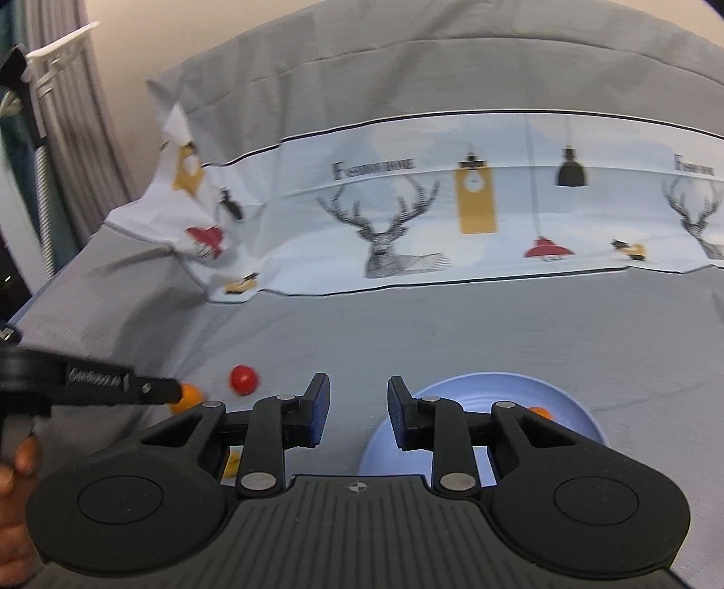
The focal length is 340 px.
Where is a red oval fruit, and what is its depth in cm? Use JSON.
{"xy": [242, 377], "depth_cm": 33.9}
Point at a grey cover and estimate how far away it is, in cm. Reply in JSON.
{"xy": [634, 342], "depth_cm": 28.3}
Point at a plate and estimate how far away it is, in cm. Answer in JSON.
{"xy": [476, 391], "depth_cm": 28.5}
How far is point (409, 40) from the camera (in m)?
0.40
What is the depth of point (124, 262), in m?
0.35
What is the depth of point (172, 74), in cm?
48.6
